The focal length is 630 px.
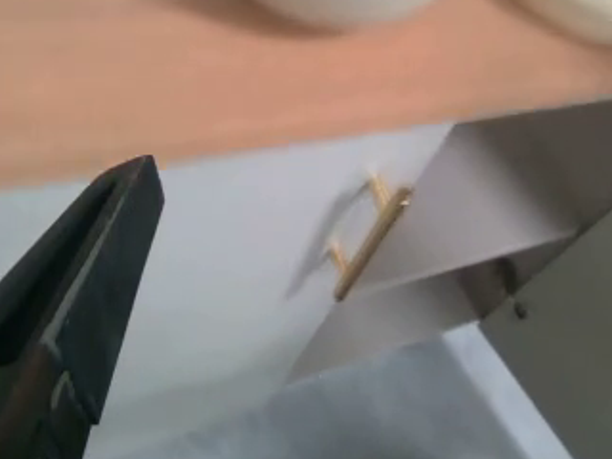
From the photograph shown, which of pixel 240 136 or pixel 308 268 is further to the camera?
pixel 308 268

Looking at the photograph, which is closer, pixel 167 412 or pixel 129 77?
pixel 129 77

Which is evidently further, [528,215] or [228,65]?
[528,215]

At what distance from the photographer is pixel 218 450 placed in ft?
3.061

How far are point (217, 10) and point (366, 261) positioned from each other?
0.739ft

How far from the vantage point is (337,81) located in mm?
251

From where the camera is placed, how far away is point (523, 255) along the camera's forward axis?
34.40 inches

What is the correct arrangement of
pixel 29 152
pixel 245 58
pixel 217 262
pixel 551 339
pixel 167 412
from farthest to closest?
1. pixel 551 339
2. pixel 167 412
3. pixel 217 262
4. pixel 245 58
5. pixel 29 152

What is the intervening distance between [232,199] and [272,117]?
0.106m

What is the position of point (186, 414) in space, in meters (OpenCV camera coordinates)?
(-0.135, 0.209, 0.731)

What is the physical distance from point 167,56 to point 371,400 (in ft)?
2.896

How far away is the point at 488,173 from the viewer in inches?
30.90

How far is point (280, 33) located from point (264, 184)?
9.3cm

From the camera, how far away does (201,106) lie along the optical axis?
0.223 metres

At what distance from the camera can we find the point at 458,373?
43.07 inches

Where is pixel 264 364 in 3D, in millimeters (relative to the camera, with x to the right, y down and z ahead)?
(-42, 142, 676)

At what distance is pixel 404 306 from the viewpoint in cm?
96.7

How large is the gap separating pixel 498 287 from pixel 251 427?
1.405 ft

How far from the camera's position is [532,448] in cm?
107.4

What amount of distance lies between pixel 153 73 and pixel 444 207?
21.93 inches

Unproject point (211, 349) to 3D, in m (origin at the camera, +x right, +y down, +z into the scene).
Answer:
(-0.081, 0.102, 0.552)

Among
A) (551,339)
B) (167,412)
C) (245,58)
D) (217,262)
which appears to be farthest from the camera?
(551,339)

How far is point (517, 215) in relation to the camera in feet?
2.487
